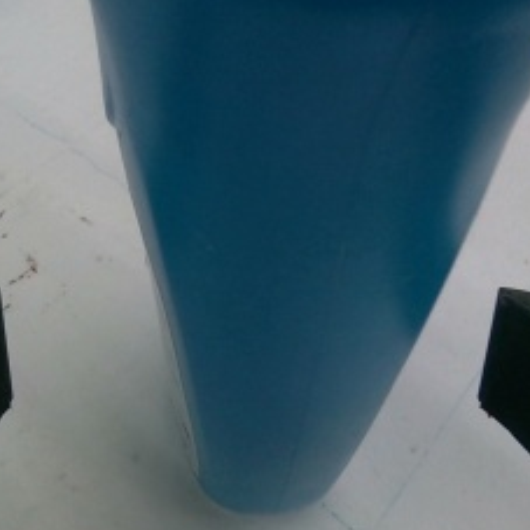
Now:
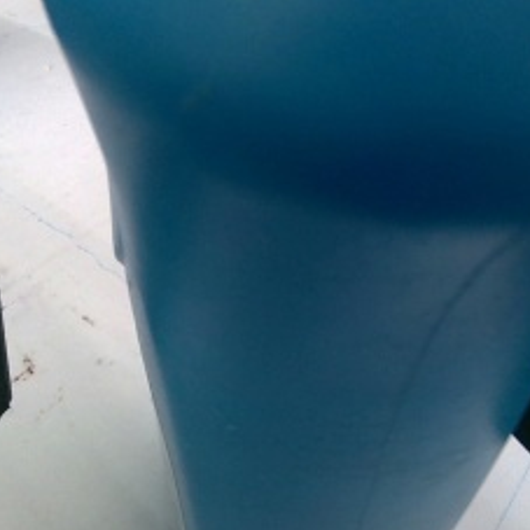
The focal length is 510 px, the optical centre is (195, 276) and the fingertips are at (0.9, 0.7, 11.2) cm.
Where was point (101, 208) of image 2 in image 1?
[94, 112]
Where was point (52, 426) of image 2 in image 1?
[57, 317]
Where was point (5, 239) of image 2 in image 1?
[0, 145]
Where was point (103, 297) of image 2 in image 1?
[100, 199]
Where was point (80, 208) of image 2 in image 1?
[73, 113]
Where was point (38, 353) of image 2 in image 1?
[40, 252]
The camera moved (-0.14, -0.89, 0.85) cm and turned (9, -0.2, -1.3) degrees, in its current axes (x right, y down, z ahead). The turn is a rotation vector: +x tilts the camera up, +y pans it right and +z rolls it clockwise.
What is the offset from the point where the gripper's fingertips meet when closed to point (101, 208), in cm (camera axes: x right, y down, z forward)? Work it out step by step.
Same point in image 1: (94, 112)
Lens distortion: small, but there's too little parallax to triangulate reliably
Depth by eye ≈ 27.2 cm
Right of the camera = (x - centre x) · depth / focal length = (101 - 195) · 27.2 / 510 = -5.0 cm
Down from the camera = (y - centre y) · depth / focal length = (208 - 276) · 27.2 / 510 = -3.6 cm
From the fingertips = (right, down, depth) - fingertips = (-5.0, -3.6, 27.2) - (0.9, 0.7, 11.2) = (-5.9, -4.3, 16.0) cm
Is that point where the fingertips would close? no
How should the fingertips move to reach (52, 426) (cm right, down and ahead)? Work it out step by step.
Same point in image 1: (57, 317)
Lens distortion: small
Without the rotation = (57, 317) rotated by (-9, 0.2, 1.3) degrees = (54, 396)
Parallax in y = 396 - 426 = -30 px
Pixels from centre = 396 - 276 = 120 px
Depth = (focal length · move down - pixels from centre · move ahead) / parallax = (510 · (-0.89) - 120 · 0.85) / (-30) = (-453.9 - 102) / (-30) = -555.9 / (-30) = 18.5 cm
Right of the camera = (x - centre x) · depth / focal length = (52 - 195) · 18.5 / 510 = -5.2 cm
Down from the camera = (y - centre y) · depth / focal length = (426 - 276) · 18.5 / 510 = 5.4 cm
From the fingertips = (right, down, depth) - fingertips = (-5.2, 5.4, 18.5) - (0.9, 0.7, 11.2) = (-6.1, 4.7, 7.3) cm
Is that point where the fingertips would close? no
